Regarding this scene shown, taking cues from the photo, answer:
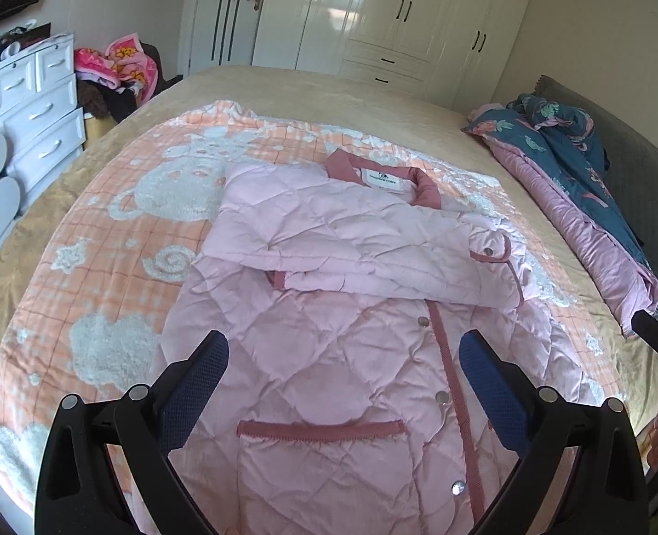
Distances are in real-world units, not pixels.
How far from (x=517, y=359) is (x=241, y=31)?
3.352m

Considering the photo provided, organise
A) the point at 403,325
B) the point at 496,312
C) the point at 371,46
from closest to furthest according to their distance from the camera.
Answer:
1. the point at 403,325
2. the point at 496,312
3. the point at 371,46

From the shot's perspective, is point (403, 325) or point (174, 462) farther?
point (403, 325)

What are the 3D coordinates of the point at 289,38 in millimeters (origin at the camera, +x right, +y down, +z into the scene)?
(-372, -1989, 1868)

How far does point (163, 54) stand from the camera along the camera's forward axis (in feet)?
6.268

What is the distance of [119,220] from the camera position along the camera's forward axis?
13.55 inches

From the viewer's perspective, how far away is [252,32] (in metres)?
2.101

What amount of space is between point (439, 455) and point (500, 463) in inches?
3.20

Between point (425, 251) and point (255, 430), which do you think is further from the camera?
point (425, 251)

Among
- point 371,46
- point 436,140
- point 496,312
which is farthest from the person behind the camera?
point 371,46

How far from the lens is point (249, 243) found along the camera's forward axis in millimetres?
307

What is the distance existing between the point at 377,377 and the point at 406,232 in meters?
0.185

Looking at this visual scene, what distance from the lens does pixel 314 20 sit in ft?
5.733

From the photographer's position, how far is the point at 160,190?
1.338ft

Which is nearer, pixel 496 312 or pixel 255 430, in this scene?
pixel 255 430

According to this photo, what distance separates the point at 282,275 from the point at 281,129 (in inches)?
18.70

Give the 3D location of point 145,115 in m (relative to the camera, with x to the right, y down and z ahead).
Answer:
(-0.539, -0.432, 0.607)

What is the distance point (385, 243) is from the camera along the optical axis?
33.0cm

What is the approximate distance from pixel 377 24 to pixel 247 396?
2.767 m

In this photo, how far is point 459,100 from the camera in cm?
230.2

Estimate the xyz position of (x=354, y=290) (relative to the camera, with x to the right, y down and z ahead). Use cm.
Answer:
(2.9, 2.6, 32.8)

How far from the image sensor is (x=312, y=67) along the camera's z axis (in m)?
2.098

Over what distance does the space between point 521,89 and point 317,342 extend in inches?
117.21
